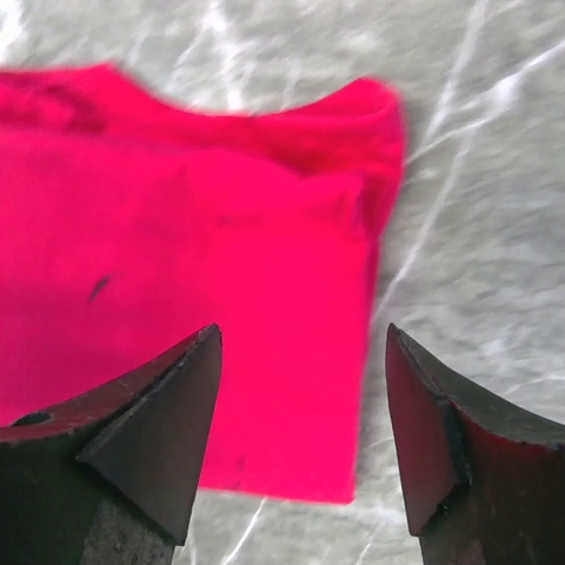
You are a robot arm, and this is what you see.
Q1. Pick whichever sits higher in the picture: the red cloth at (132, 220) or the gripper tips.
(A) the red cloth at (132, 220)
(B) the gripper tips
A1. (A) the red cloth at (132, 220)

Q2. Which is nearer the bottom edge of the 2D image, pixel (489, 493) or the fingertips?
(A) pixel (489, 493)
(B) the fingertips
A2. (A) pixel (489, 493)

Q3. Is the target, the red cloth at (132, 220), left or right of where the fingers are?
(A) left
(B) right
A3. (A) left

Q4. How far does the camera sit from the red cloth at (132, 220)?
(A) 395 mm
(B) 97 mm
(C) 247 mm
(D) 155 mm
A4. (C) 247 mm

